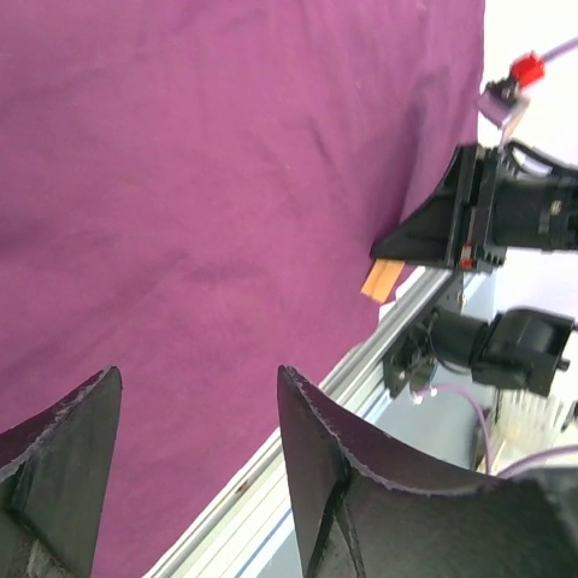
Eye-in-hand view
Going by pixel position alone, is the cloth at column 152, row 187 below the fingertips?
No.

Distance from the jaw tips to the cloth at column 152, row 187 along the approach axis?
Depth-wise, along the approach, the cloth at column 152, row 187 lies in front of the fingers by 5.1 in.

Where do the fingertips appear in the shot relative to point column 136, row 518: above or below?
The fingertips appear above point column 136, row 518 in the shot.

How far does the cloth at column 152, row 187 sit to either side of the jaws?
For the fingers to line up with the cloth at column 152, row 187, the hand should shift 1.2 in left.

